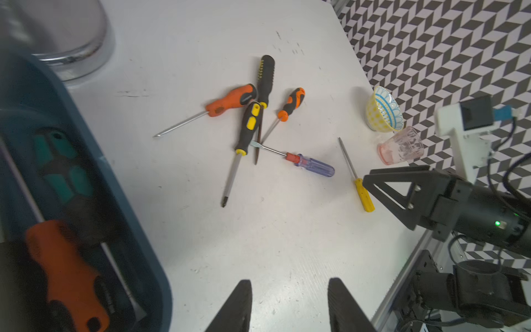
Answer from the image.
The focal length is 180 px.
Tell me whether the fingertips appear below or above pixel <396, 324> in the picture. above
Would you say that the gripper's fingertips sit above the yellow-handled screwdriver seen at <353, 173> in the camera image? no
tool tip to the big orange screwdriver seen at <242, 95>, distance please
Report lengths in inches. 10.0
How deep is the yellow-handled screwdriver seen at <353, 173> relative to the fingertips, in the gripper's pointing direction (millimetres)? 300
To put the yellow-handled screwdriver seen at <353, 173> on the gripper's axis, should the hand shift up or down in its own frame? down
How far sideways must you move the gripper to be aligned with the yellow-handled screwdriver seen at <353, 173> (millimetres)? right by 159
